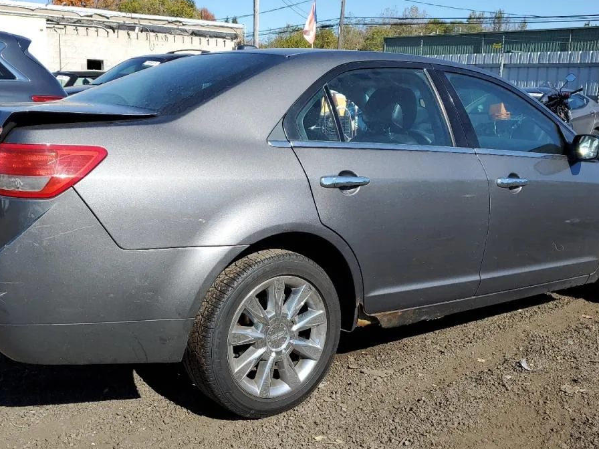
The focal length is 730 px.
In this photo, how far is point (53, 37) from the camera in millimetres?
28907

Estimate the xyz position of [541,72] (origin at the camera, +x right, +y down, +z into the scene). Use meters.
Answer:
(8.28, -5.20, 25.22)

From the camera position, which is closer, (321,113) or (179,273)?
(179,273)

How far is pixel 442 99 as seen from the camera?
13.0 ft

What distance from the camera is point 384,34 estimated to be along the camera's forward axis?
5803cm

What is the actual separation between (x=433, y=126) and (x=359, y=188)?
754 mm

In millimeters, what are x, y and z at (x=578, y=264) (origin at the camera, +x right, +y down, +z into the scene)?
(1758, 252, 4628)

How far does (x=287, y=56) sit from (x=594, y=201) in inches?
90.7

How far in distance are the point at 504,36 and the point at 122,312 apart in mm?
26940

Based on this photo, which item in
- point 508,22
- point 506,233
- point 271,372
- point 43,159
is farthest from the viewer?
point 508,22

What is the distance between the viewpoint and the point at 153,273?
9.17ft

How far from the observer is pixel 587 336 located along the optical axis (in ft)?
14.9

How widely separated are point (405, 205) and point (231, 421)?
1300 millimetres

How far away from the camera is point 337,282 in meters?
3.46

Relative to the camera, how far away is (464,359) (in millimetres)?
4083

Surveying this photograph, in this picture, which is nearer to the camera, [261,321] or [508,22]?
[261,321]

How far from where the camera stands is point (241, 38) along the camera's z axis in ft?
119

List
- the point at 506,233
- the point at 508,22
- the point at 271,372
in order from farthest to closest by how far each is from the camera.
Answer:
the point at 508,22 > the point at 506,233 > the point at 271,372

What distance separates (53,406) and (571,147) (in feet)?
10.9

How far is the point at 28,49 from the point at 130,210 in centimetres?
471

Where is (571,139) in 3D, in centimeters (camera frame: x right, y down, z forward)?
(170, -53, 460)

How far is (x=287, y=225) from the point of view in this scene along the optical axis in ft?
10.1
